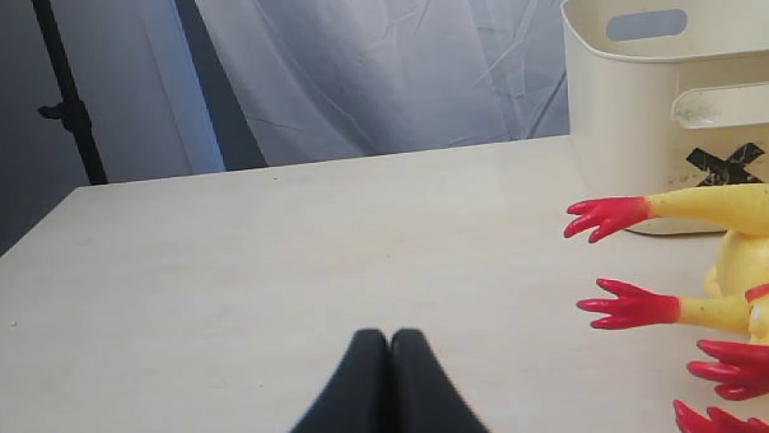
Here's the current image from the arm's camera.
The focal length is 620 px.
Question: how much to nudge the hand left or right for the small rubber chicken
Answer: 6.9 in right

Question: How far does the camera sit from the small rubber chicken?
Answer: 11.6 in

